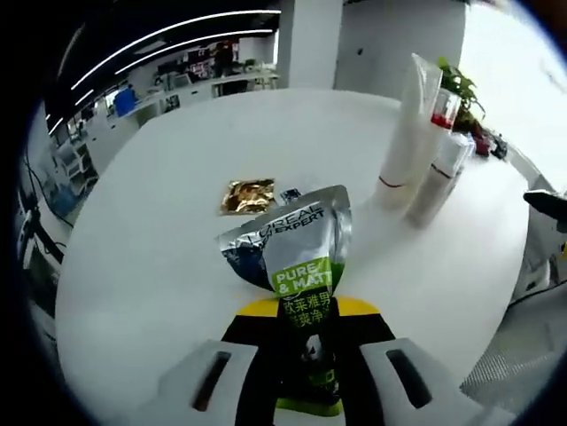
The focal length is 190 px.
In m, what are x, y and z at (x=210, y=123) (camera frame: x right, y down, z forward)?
(-0.263, -0.271, 0.442)

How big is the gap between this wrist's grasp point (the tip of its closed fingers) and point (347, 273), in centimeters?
6.3

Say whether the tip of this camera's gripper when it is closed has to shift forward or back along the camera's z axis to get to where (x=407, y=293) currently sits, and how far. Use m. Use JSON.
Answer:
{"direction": "forward", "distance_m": 0.028}

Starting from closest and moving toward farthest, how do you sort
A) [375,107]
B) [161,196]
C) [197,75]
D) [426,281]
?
[426,281] → [161,196] → [375,107] → [197,75]

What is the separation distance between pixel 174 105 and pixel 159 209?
449.0cm

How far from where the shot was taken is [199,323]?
12.5cm

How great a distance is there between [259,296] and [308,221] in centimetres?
8.0

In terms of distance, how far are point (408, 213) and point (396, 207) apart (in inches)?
0.81

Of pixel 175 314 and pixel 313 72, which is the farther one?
pixel 313 72

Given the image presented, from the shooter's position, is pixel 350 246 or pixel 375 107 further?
pixel 375 107

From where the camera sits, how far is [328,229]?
4.88 inches

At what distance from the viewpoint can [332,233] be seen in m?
0.124

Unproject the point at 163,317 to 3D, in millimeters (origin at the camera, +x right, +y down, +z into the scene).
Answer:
(-130, 92, 121)

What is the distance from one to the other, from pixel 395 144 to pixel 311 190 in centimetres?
12.3

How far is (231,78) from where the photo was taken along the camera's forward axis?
179.4cm

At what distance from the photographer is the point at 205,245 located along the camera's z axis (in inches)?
7.09

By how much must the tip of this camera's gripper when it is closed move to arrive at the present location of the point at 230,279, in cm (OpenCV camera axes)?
(-6.3, 0.5, 3.3)

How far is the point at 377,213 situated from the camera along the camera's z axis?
224 mm

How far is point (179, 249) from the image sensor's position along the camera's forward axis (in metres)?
0.173

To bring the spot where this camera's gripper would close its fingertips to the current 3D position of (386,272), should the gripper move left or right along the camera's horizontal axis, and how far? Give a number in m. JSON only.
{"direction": "right", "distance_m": 0.087}

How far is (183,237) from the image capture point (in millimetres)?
184

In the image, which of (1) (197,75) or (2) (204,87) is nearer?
(2) (204,87)

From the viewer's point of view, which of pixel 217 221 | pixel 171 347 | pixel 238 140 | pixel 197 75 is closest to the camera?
pixel 171 347

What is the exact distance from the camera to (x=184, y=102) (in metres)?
1.513

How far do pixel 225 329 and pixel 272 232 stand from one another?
9.2cm

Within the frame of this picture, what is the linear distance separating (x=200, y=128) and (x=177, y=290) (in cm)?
45.3

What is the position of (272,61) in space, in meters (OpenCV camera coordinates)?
(-0.733, -3.868, 3.396)
